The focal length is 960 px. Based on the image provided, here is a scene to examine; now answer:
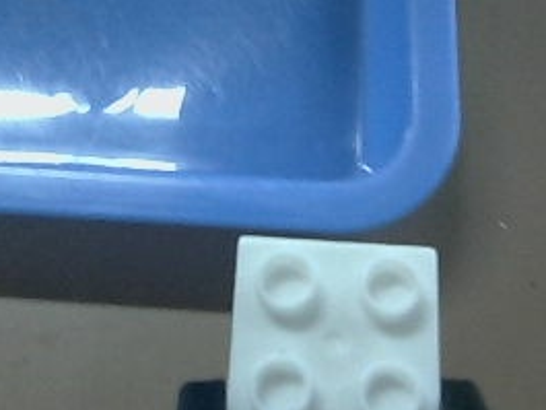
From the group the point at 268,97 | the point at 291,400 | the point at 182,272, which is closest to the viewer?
the point at 291,400

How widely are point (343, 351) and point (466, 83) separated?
0.581ft

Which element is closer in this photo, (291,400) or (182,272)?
(291,400)

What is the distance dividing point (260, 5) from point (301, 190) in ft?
0.28

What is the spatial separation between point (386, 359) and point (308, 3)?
0.19 m

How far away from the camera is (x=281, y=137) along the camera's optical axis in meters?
0.30

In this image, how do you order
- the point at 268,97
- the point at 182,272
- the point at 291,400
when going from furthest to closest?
the point at 268,97 → the point at 182,272 → the point at 291,400

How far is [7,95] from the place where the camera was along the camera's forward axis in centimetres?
30.0

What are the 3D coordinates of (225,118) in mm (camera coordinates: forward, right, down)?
(300, -15, -27)

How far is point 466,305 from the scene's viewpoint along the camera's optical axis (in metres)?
0.28

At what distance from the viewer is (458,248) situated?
286 mm

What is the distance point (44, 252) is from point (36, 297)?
13 mm

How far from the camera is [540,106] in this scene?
0.30m

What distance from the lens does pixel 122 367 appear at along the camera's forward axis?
27.1cm

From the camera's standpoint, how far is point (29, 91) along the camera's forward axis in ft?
0.99

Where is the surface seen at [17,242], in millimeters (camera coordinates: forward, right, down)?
(282, -75, 11)

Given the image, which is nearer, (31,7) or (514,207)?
(514,207)

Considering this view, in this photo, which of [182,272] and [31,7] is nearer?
[182,272]

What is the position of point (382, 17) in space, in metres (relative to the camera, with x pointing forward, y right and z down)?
(0.301, 0.035, -0.059)

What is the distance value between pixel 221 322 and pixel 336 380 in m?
0.13

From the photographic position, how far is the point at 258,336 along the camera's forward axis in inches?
5.90

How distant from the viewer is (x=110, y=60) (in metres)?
0.31

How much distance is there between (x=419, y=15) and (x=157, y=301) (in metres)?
0.11
